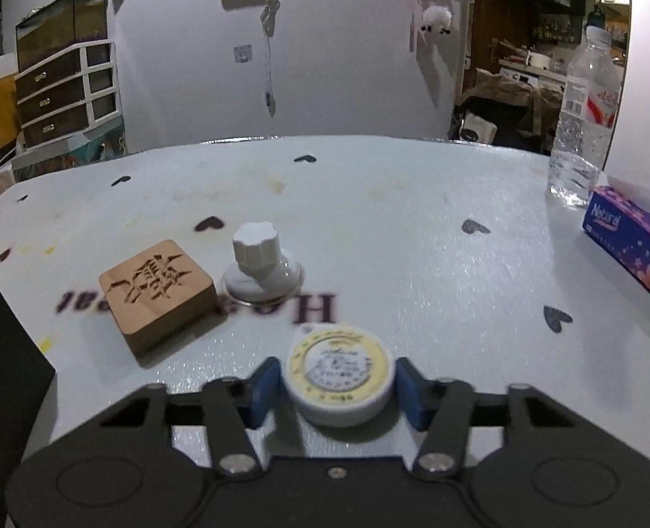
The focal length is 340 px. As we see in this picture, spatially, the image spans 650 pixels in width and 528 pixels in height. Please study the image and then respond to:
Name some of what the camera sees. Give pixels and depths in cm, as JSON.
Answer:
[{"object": "round white tin", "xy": [338, 378], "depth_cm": 14.1}, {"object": "table", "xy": [424, 247], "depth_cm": 25.4}]

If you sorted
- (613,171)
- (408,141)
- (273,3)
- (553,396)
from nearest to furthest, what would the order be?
(553,396)
(613,171)
(408,141)
(273,3)

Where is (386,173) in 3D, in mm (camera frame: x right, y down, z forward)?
(69, -102, 368)

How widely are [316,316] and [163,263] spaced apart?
0.110m

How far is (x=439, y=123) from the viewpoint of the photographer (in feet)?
3.255

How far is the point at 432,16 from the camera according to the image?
29.44 inches

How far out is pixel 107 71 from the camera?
2.716 feet

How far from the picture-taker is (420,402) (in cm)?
9.1

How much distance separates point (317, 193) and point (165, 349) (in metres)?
0.211

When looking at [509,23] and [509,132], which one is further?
[509,23]

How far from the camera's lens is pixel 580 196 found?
316mm

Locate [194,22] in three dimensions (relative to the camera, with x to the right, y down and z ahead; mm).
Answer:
(-415, -759, 808)

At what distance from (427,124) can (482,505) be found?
1116mm

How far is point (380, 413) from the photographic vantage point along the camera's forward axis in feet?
0.481

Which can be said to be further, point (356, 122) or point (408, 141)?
point (356, 122)

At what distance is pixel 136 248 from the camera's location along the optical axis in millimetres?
264

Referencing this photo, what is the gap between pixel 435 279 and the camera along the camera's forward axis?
0.732 feet

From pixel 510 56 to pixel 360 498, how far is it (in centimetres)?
317.8
